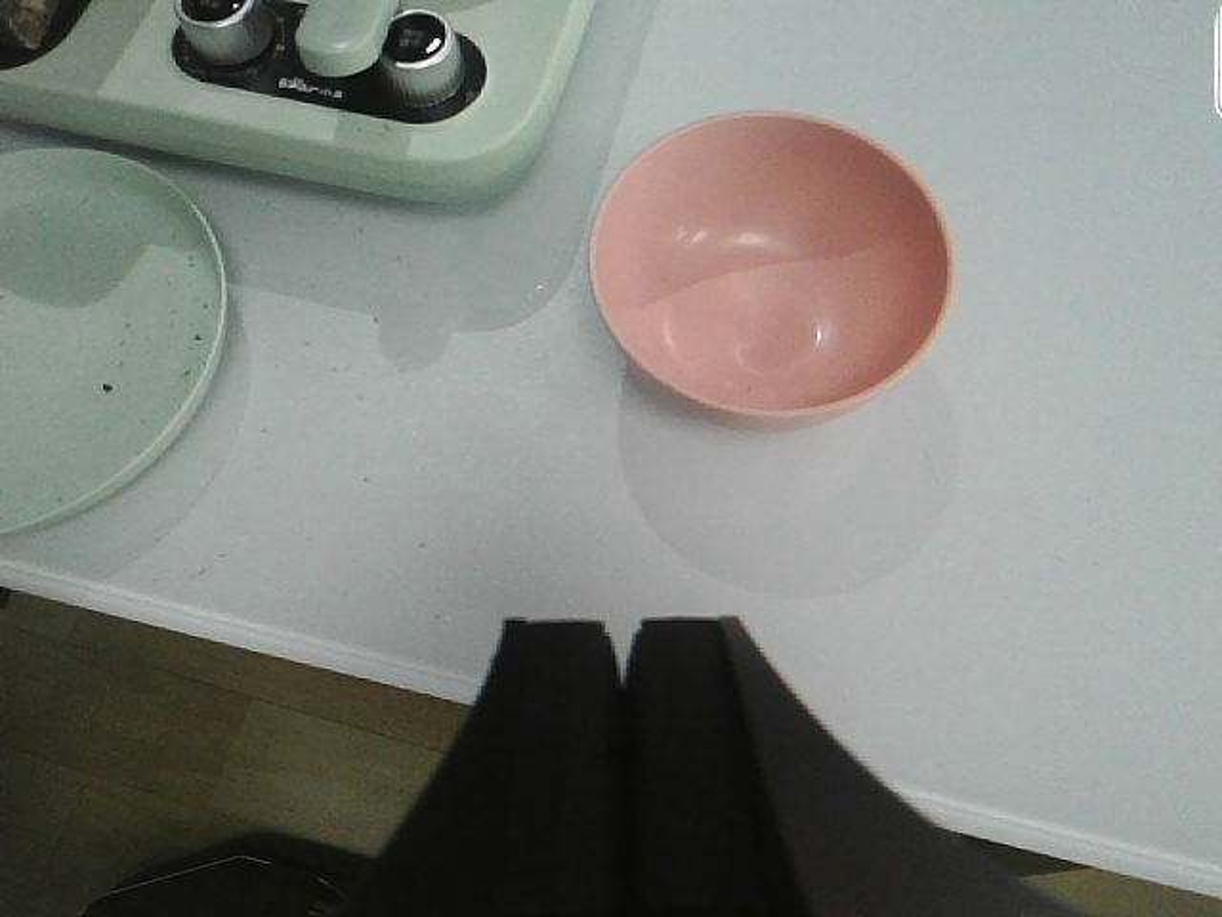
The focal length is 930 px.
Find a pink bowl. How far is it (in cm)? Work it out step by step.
Location: (770, 253)
Endpoints: (613, 183), (927, 347)
Size in pixels = sqrt((927 - 613)**2 + (347 - 183)**2) = 354 px
Real size ~ 13.8 cm
Depth = focal length * real size / size in pixels = 930 * 13.8 / 354 = 36.3 cm
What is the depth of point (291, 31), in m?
0.399
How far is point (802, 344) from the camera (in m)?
0.386
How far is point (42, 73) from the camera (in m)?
0.395
